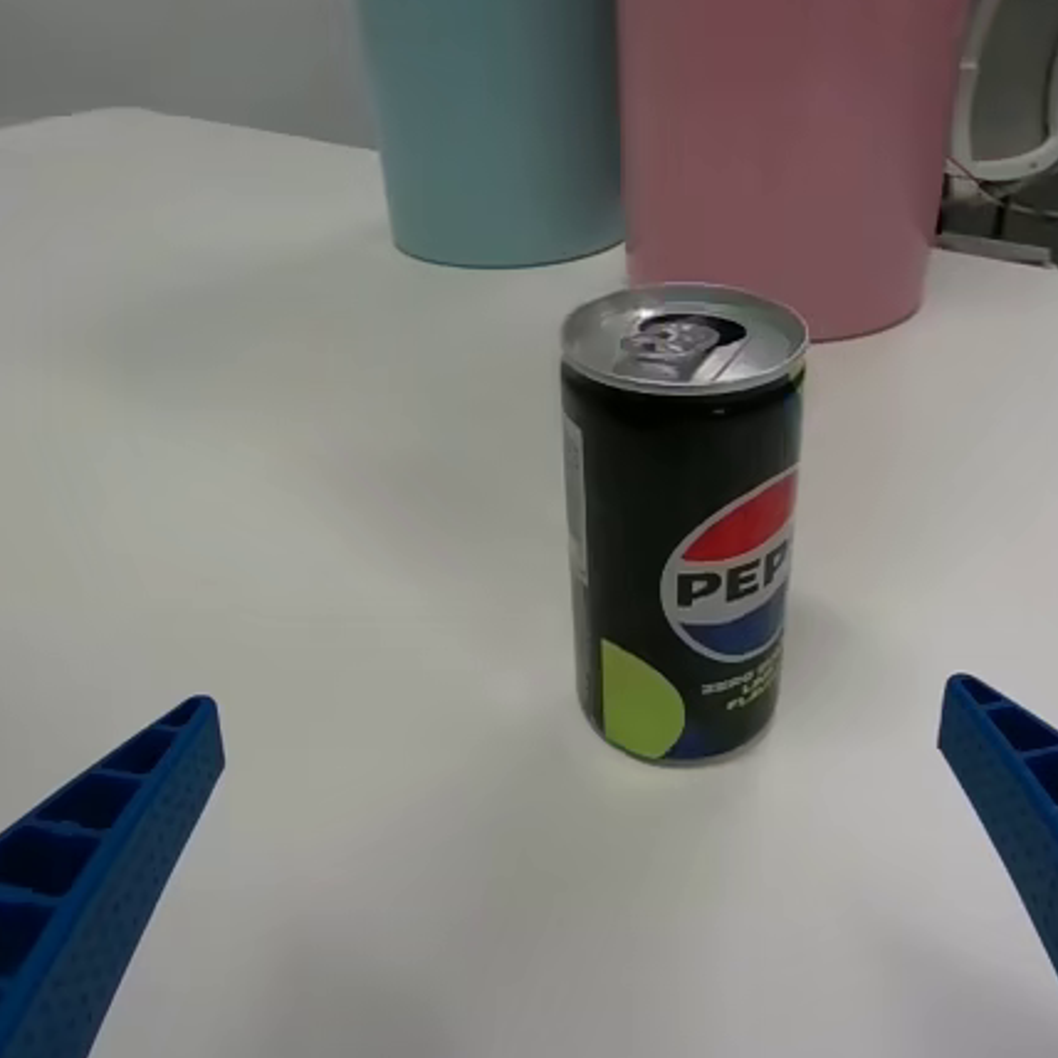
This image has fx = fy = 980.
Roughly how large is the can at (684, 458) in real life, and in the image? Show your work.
True size ≈ 11.2 cm
Endpoints: (684, 285), (684, 760)
Apparent size = 760 - 285 = 475 px
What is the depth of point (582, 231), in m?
0.537
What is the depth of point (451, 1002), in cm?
18.5
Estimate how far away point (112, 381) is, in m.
0.429
